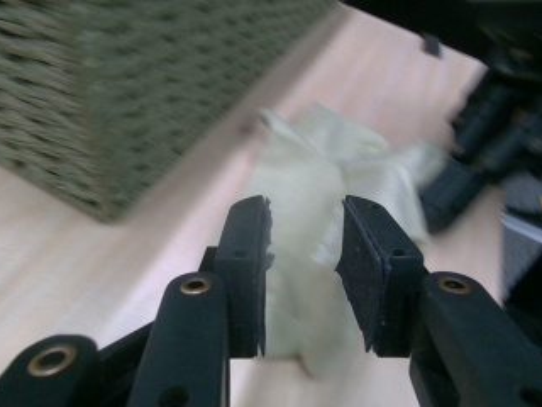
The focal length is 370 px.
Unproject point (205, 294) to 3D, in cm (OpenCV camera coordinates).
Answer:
(-1.2, 1.6, 6.5)

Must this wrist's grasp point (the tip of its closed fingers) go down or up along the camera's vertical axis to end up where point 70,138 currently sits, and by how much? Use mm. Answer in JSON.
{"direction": "up", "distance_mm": 34}

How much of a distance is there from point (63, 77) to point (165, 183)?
9.0 cm

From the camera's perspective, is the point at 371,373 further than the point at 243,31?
No

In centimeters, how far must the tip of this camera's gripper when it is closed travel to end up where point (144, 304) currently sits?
9.1

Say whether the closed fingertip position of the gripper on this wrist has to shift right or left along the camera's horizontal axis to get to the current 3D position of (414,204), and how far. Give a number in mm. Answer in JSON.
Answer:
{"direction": "right", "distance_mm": 71}

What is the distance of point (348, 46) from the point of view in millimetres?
358

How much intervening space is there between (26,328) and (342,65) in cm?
30.4

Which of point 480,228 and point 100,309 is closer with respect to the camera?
point 100,309

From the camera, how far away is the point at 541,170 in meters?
0.184

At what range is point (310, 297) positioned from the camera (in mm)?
183

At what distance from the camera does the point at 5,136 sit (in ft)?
0.558

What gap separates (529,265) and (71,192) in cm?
44.5

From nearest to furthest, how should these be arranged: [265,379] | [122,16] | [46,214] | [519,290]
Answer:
[122,16] < [265,379] < [46,214] < [519,290]

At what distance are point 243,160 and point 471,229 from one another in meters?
0.154

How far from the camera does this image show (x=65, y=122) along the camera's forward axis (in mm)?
141

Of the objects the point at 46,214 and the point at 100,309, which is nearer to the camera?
the point at 100,309

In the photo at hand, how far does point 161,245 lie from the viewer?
18.4 centimetres

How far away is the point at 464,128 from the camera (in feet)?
0.719

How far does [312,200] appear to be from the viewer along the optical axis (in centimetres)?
22.3

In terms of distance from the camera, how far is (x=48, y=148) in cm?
16.1

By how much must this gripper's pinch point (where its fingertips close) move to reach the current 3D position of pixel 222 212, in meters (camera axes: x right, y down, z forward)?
(-0.036, -0.002, 0.091)

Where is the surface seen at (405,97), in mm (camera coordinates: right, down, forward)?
(118, -93, 322)

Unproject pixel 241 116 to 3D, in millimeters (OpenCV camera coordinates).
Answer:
(-21, -61, 258)

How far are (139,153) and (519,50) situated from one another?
0.216m

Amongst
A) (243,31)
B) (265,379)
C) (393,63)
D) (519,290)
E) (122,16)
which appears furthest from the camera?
(519,290)
